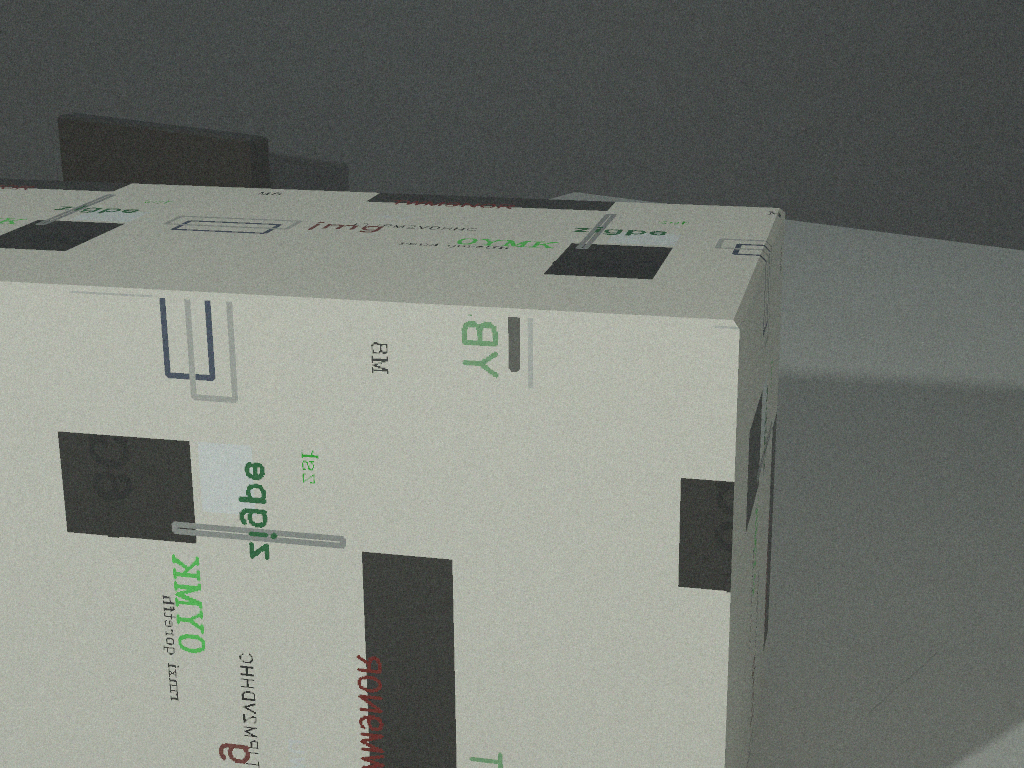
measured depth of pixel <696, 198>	294.2 cm
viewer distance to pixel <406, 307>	19.3 cm
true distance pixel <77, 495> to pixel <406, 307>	5.2 cm
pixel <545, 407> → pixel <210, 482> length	4.4 cm
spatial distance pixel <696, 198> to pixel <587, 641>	278.3 cm
